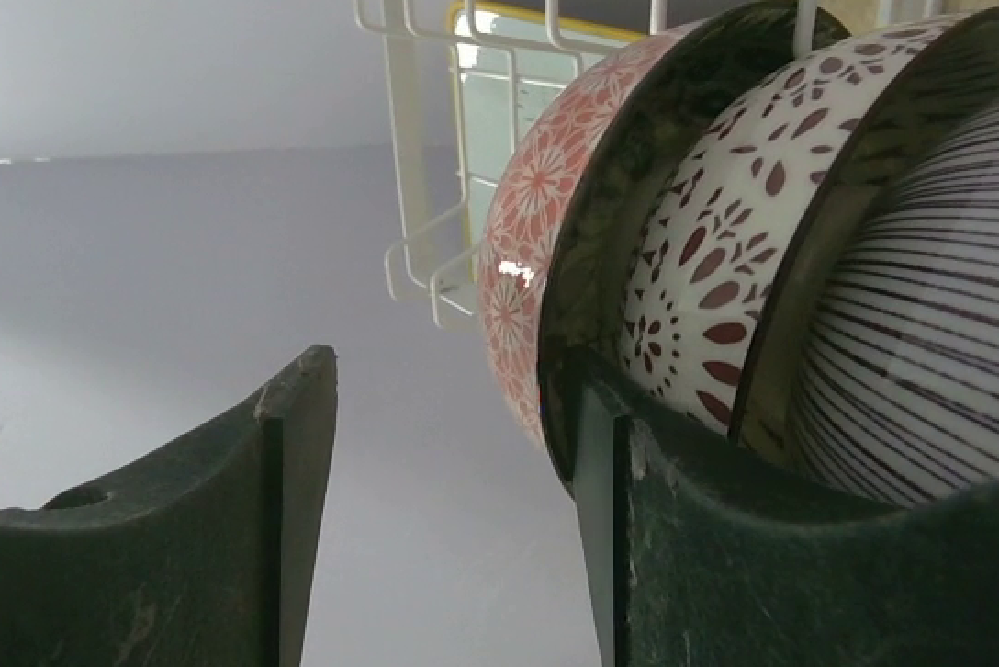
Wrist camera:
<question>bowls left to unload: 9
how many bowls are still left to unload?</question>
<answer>9 bowls</answer>
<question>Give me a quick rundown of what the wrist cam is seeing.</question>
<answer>Several patterned bowls are lined up on their sides at the right, next to a white wire rack. Two dark green gripper jaws reach up from the bottom of the frame, with the right one overlapping the bowls. The left side is mostly a plain, pale grey-lavender surface.</answer>
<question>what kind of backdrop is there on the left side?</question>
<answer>It's a plain, smooth, pale grey-lavender surface.</answer>
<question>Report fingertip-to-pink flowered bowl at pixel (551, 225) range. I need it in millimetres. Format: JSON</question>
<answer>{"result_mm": 41}</answer>
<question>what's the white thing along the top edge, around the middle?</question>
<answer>It's part of a white wire rack.</answer>
